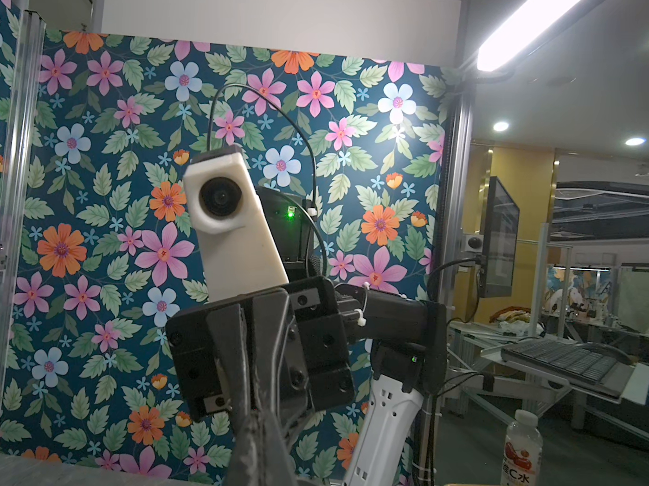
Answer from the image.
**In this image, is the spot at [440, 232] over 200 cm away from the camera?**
no

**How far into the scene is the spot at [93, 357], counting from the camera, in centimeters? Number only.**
64.2

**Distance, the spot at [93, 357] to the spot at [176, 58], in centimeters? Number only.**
70.1

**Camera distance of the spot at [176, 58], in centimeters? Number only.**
70.2

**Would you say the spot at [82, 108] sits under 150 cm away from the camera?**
yes

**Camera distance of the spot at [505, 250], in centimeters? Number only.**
76.7

